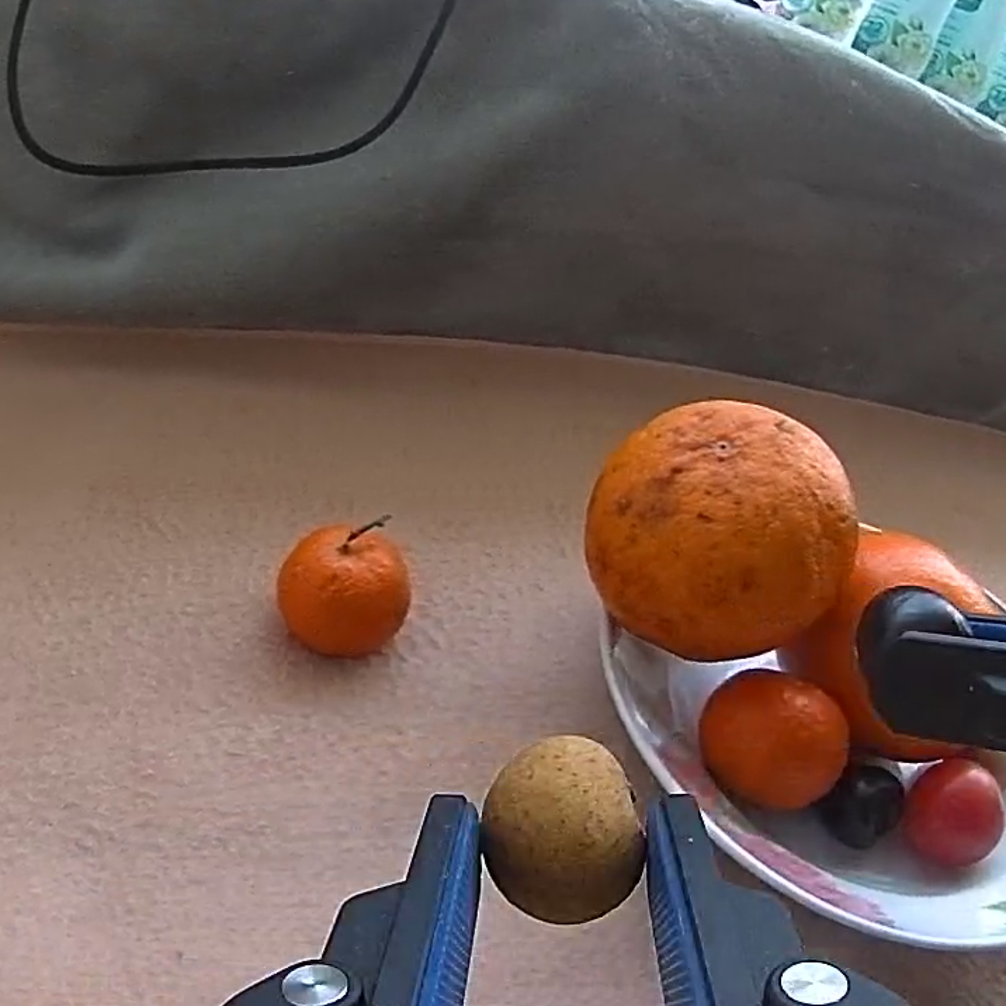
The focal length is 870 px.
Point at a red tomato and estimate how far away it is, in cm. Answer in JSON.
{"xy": [950, 821], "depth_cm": 21.6}
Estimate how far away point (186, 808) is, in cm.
18.7
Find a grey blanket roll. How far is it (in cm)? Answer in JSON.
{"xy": [623, 162], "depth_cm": 31.5}
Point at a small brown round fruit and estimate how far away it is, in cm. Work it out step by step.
Location: (561, 828)
Opposite edges: (531, 745), (590, 920)
Size in pixels = √((590 - 531)² + (920 - 745)²) = 185 px
Real size ≈ 2.7 cm
Distance = focal length × real size / size in pixels = 870 × 2.7 / 185 = 12.7 cm
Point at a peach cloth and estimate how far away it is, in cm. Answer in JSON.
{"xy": [45, 770], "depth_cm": 18.1}
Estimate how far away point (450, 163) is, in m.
0.296
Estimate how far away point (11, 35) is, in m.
0.202
